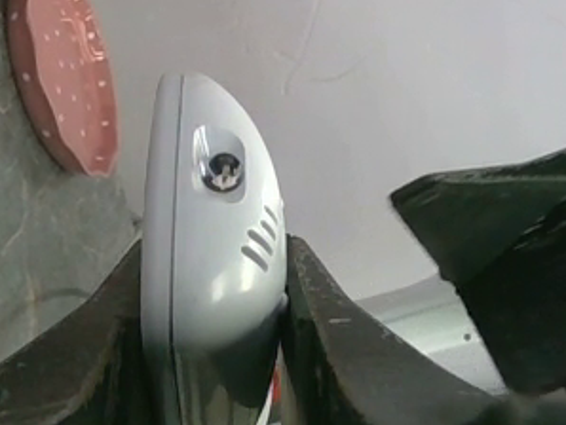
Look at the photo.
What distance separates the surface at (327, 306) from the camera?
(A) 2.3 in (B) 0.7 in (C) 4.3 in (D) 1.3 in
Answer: C
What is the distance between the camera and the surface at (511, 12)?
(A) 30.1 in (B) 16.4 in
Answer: A
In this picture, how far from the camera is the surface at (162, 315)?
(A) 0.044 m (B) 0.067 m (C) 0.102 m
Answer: C
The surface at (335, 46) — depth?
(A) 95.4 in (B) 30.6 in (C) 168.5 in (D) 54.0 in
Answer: B
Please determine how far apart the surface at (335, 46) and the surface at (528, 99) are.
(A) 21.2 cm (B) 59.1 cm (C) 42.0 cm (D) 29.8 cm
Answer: A
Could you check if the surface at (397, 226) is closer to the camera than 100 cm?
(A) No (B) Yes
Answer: B
